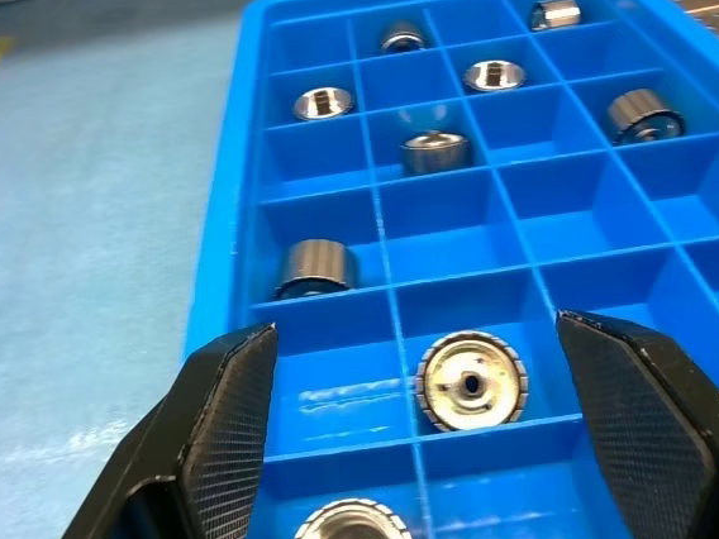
What's the distance from my viewpoint to the spot at pixel 75,400 in m? Number only.
Answer:
0.215
Any idea how far the spot at pixel 106,373 is from the spot at pixel 4,406 in m? Number only.
Answer:
0.045
Compare the depth of the spot at pixel 271,134 and the spot at pixel 712,510. Which is farther?
Answer:
spot at pixel 271,134
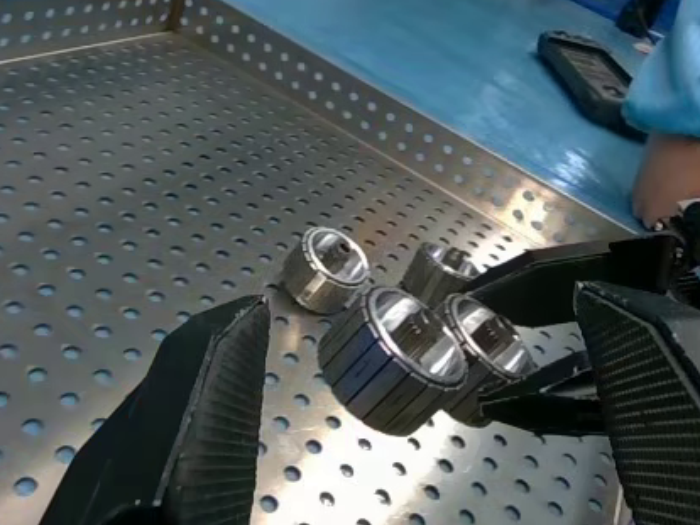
What's the distance from my viewpoint to the spot at pixel 651,200 in m? Number only.
Answer:
0.519
Any idea how far the spot at pixel 617,202 is from the spot at pixel 306,171 in m? Number only.
Answer:
0.287
Compare the depth of the spot at pixel 487,412 and the spot at pixel 410,383. Which is farther?
Answer:
spot at pixel 487,412
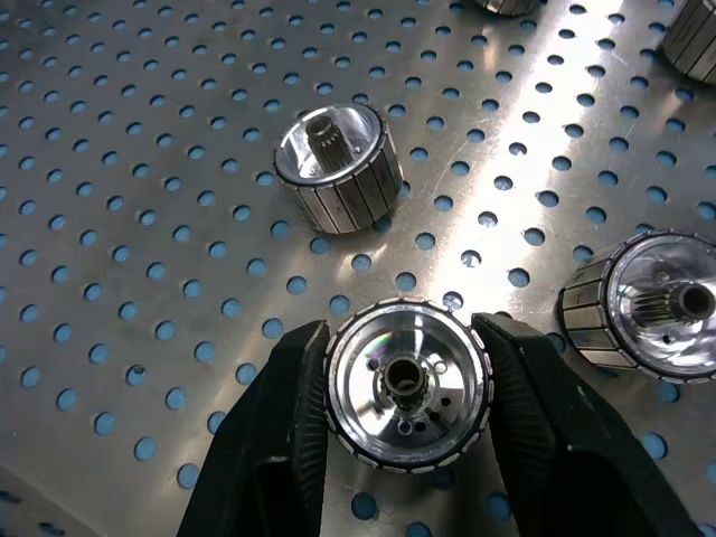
What's the distance from my viewpoint to the spot at pixel 578,37 in m? Number only.
Answer:
0.165
Any idea how far the spot at pixel 226,285 is from the spot at pixel 578,37 in m? Number only.
Answer:
0.159
Compare the depth of the spot at pixel 642,384 and the spot at pixel 565,197. Which is farther?
Answer:
spot at pixel 565,197
